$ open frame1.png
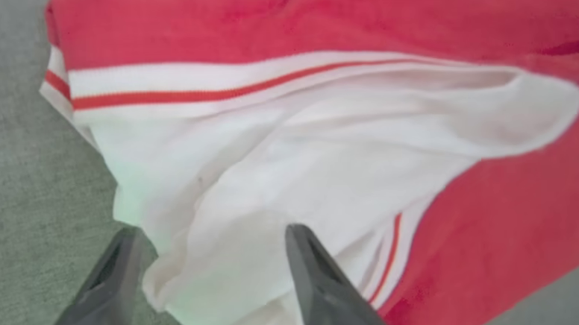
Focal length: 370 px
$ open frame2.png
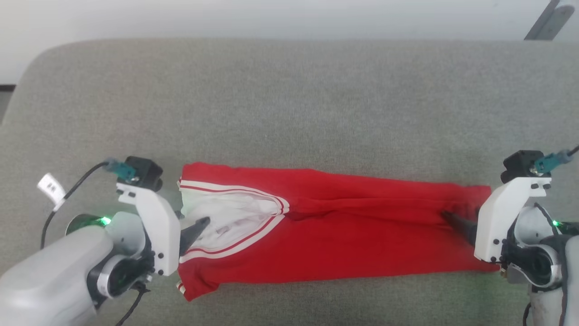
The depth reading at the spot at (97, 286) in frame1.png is seven centimetres.
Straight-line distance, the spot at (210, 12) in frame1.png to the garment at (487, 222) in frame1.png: sixteen centimetres.
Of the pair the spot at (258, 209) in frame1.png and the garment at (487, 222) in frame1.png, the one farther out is the garment at (487, 222) in frame1.png.
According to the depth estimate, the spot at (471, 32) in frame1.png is twenty centimetres from the camera.
